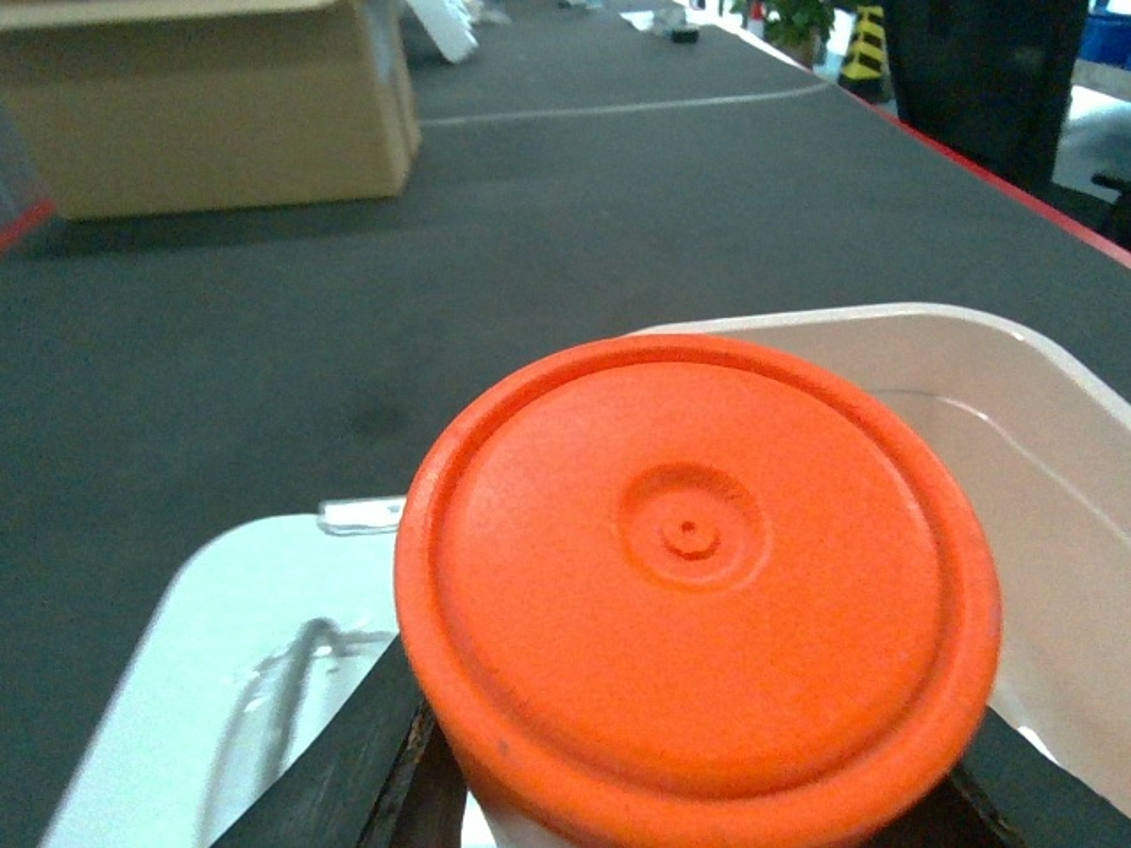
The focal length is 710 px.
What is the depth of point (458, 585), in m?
0.06
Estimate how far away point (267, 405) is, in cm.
60.0
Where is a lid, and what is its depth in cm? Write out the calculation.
Location: (697, 590)
Edges: (396, 590), (995, 590)
Size in the image = 995 - 396 = 599 px
True size ≈ 5.2 cm
Distance = focal length * true size / size in the image = 710 * 5.2 / 599 = 6.2 cm
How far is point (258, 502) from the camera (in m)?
0.51
